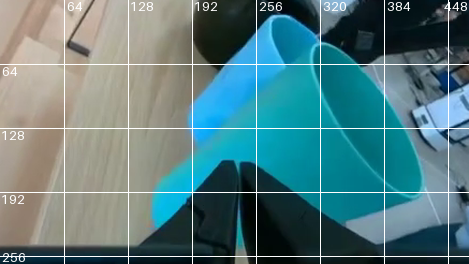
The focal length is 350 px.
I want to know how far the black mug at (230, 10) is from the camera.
290 mm

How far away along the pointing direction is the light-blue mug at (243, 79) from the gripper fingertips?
118 mm

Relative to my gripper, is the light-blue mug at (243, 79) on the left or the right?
right

